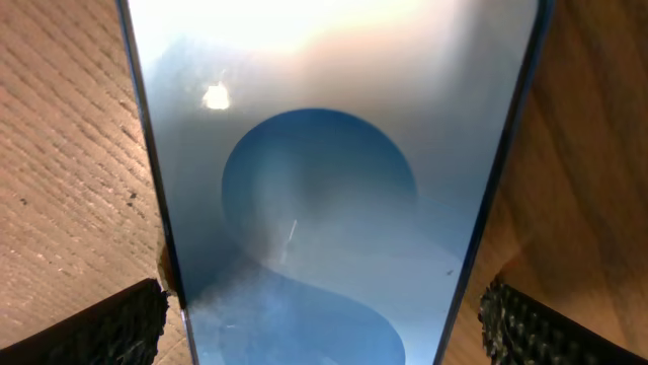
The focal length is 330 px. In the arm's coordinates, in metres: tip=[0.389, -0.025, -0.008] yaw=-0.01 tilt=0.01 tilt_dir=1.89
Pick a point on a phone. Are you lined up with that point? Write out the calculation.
Phone: pixel (329, 106)
Spot straight below the gripper: (323, 299)
Error right in the picture ≈ 0.001 m
Error up in the picture ≈ 0.057 m
Picture right, in the arm's axes = (cos(yaw), sin(yaw)) = (cos(-0.01), sin(-0.01)) = (1.000, -0.010)
Picture up, in the arm's axes = (-sin(yaw), cos(yaw)) = (0.010, 1.000)
Move = error right * picture right + error up * picture up = 0.001 * (1.000, -0.010) + 0.057 * (0.010, 1.000) = (0.002, 0.057) m
New position = tip + move = (0.389, -0.025) + (0.002, 0.057) = (0.391, 0.032) m
Distance to move = sqrt(0.002^2 + 0.057^2) = 0.057 m
Lined up (within 0.02 m)? 0.057 >= 0.02, so no
